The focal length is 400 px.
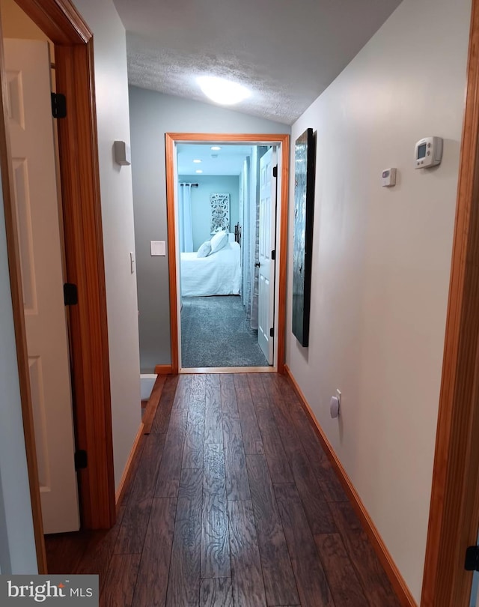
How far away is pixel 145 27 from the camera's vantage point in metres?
2.08

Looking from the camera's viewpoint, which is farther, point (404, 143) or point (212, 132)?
point (212, 132)

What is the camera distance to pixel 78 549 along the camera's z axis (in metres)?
1.68

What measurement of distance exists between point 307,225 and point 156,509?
1917 millimetres

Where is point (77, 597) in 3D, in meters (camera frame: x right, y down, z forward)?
(-0.50, 0.91, 1.25)

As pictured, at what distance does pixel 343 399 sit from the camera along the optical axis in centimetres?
213

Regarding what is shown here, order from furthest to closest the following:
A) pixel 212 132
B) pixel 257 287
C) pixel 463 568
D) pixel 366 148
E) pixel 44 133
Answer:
pixel 257 287 → pixel 212 132 → pixel 366 148 → pixel 44 133 → pixel 463 568

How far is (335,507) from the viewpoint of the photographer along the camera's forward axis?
76.5 inches

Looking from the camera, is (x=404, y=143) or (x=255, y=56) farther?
(x=255, y=56)

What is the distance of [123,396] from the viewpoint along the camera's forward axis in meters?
2.12

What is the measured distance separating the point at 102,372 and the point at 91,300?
0.31 m

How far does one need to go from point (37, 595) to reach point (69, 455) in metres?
0.73

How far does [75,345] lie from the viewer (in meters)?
1.67

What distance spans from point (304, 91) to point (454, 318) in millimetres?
2008

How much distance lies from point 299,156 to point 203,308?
3755 mm

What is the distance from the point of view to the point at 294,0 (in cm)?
160

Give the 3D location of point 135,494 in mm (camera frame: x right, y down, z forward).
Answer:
(-523, 965, 2039)

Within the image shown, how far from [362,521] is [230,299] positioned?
552cm

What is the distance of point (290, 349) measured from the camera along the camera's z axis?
11.6ft

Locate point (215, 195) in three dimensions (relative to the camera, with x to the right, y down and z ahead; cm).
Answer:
(-58, -259, 968)

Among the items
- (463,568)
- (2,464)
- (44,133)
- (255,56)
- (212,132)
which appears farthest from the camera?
(212,132)

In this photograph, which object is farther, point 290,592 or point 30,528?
point 290,592

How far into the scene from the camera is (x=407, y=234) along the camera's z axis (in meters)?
1.44
